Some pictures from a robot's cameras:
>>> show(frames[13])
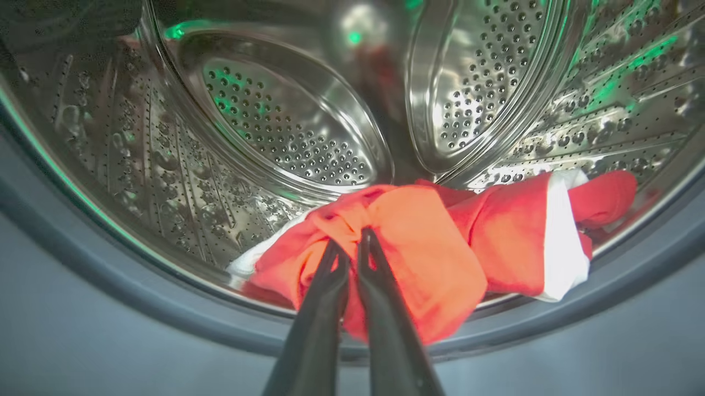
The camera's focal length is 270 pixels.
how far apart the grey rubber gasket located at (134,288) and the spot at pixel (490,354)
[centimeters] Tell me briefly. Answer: Just about 21.0 centimeters.
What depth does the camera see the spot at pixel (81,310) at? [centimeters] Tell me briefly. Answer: Somewhere near 12.7 centimeters.
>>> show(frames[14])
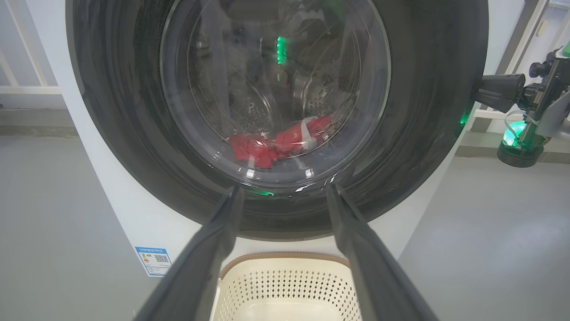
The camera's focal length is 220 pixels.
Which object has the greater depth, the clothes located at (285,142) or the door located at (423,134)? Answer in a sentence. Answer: The farther one is the clothes.
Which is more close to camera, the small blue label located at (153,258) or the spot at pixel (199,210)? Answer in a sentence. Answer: The spot at pixel (199,210) is closest.
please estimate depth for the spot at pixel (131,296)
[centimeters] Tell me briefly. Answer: Looks like 50.4 centimeters.
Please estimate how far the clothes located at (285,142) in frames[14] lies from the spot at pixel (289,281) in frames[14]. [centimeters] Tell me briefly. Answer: Close to 31.9 centimeters.
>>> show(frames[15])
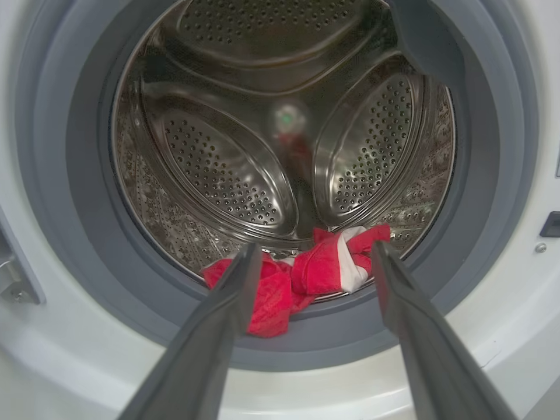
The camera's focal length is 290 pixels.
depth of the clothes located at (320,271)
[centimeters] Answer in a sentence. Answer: I'd estimate 30.7 centimeters.
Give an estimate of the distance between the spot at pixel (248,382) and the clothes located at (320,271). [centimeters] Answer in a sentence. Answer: It's about 13.2 centimeters.
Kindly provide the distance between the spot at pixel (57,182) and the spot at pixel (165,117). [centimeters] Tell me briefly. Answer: ~37.6 centimeters
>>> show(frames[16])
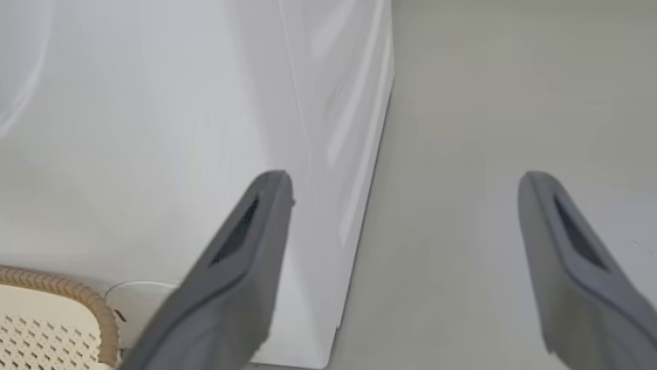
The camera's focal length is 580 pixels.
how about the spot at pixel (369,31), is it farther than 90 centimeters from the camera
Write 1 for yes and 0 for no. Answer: 0
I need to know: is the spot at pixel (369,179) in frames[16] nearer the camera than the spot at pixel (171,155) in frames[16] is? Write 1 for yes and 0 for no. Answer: 0
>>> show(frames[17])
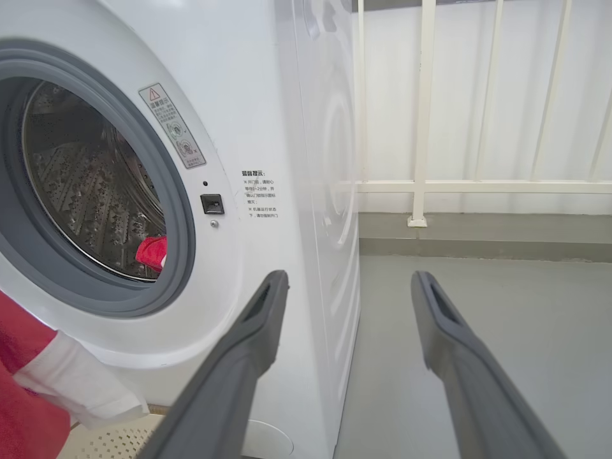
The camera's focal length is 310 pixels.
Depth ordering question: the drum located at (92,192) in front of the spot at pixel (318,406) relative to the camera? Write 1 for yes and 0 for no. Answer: 0
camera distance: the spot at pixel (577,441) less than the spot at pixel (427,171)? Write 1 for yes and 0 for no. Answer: 1
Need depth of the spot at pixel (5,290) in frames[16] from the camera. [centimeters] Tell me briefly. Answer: 45.5 centimeters from the camera.
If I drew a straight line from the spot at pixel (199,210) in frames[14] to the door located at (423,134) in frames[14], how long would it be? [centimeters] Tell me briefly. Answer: Looks like 34.9 centimeters.
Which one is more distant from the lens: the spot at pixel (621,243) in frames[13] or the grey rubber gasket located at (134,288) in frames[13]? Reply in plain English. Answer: The grey rubber gasket located at (134,288) in frames[13], I'd say.
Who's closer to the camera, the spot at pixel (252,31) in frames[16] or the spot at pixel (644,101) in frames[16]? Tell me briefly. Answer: Going with the spot at pixel (252,31) in frames[16].
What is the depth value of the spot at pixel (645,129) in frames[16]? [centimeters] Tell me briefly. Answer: About 67.8 centimeters.
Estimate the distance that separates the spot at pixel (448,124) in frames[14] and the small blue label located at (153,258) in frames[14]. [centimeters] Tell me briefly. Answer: About 60.4 centimeters apart.
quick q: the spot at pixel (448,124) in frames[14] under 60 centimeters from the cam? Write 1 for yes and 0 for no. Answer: 1
